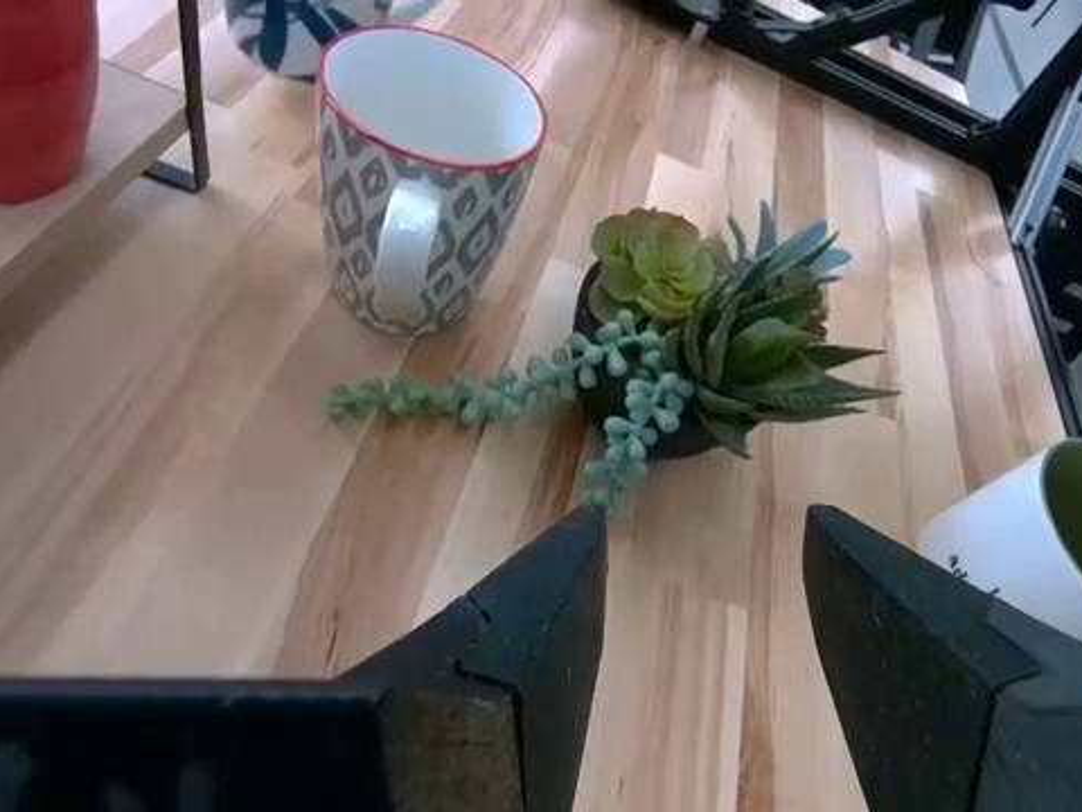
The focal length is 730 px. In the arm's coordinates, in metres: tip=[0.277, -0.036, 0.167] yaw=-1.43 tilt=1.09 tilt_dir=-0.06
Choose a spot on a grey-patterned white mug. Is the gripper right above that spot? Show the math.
Grey-patterned white mug: pixel (431, 113)
Spot straight below the gripper: (486, 801)
Error right in the image ≈ -0.076 m
Error up in the image ≈ 0.239 m
Image right, in the arm's axes = (cos(yaw), sin(yaw)) = (cos(-1.43), sin(-1.43)) = (0.140, -0.990)
Image up, in the arm's axes = (-sin(yaw), cos(yaw)) = (0.990, 0.140)
Move = error right × image right + error up × image up = -0.076 × (0.140, -0.990) + 0.239 × (0.990, 0.140) = (0.226, 0.109) m
Target = tip + move = (0.277, -0.036) + (0.226, 0.109) = (0.503, 0.073) m
Length of the move = √(0.226² + 0.109²) = 0.251 m
Lined up (within 0.02 m)? 0.251 ≥ 0.02, so no
